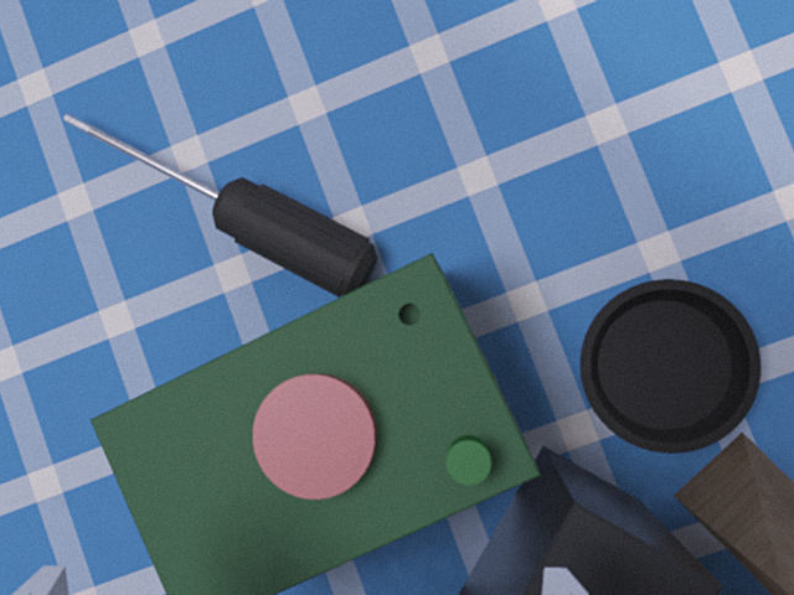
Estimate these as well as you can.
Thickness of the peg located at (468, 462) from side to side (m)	0.01 metres
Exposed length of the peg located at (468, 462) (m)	0.01 metres
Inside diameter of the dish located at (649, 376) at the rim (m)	0.05 metres
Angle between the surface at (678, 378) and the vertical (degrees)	90 degrees
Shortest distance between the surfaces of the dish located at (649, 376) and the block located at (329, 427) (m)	0.02 metres
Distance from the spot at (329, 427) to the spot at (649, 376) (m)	0.12 metres
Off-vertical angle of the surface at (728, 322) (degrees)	25 degrees
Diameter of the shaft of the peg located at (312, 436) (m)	0.03 metres
